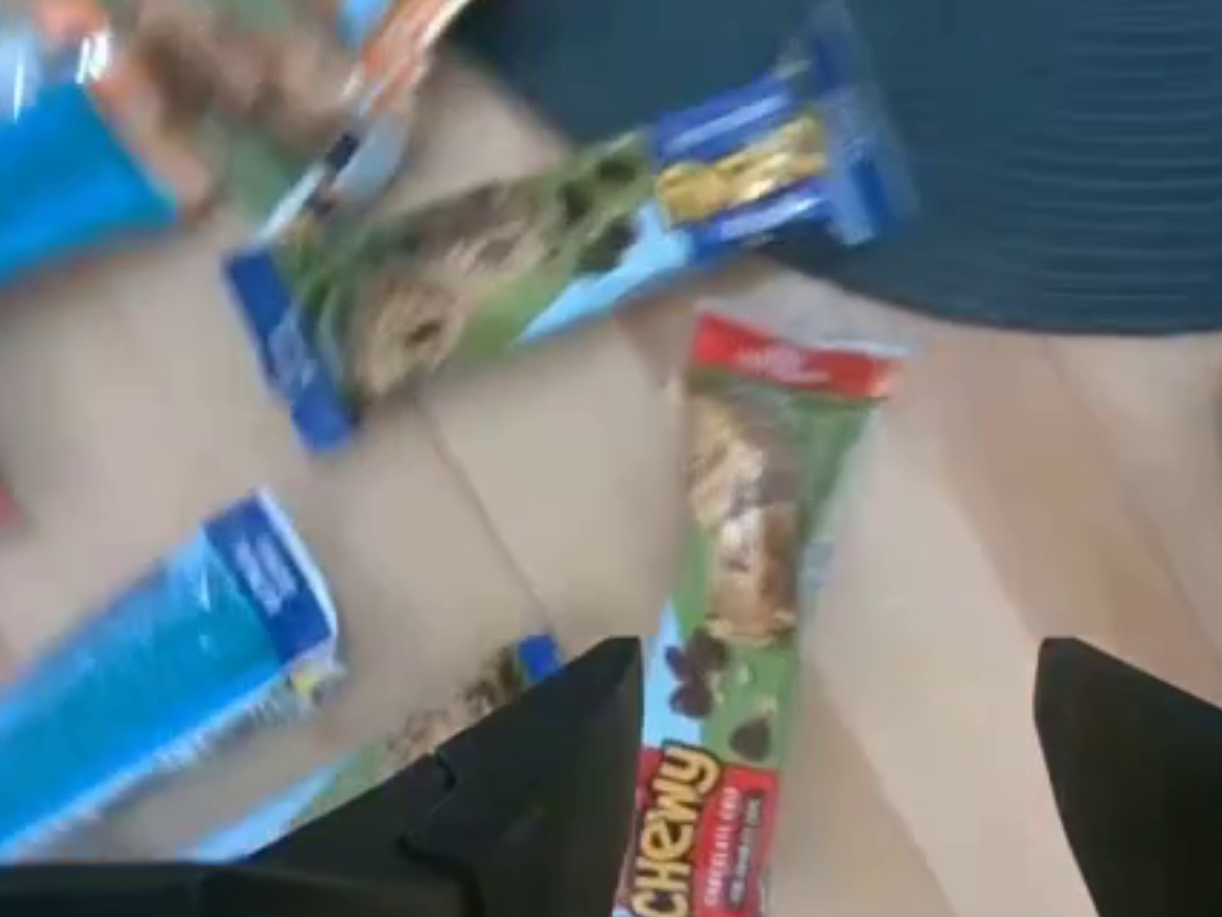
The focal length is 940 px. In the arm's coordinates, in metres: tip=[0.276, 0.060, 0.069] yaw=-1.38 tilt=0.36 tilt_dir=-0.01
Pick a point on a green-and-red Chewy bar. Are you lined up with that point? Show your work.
Green-and-red Chewy bar: at (723, 653)
Going straight down, the gripper lands at: (780, 608)
Offset right in the image ≈ -0.012 m
Offset up in the image ≈ -0.008 m
Image right, in the arm's axes = (cos(yaw), sin(yaw)) = (cos(-1.38), sin(-1.38)) = (0.190, -0.982)
Image up, in the arm's axes = (-sin(yaw), cos(yaw)) = (0.982, 0.190)
Move = offset right × image right + offset up × image up = -0.012 × (0.190, -0.982) + (-0.008) × (0.982, 0.190) = (-0.010, 0.010) m
New position = tip + move = (0.276, 0.060) + (-0.010, 0.010) = (0.266, 0.070) m
Length of the move = √((-0.010)² + 0.010²) = 0.014 m
Lined up (within 0.02 m)? 0.014 < 0.02, so yes
